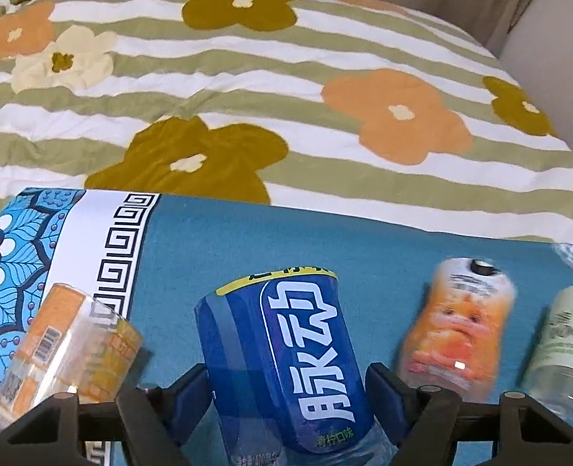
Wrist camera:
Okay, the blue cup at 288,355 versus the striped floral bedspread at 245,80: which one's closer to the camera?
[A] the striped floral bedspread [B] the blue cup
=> [B] the blue cup
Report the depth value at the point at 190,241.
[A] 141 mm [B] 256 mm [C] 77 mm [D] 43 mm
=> [B] 256 mm
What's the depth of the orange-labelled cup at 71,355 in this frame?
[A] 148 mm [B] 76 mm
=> [A] 148 mm
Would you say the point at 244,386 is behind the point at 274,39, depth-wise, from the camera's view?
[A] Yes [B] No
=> [B] No
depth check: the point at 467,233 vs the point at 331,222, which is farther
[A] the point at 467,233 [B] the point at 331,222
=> [A] the point at 467,233
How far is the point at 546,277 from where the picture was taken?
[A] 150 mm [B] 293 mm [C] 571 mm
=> [B] 293 mm
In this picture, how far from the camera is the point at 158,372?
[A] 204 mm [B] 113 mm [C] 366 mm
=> [A] 204 mm
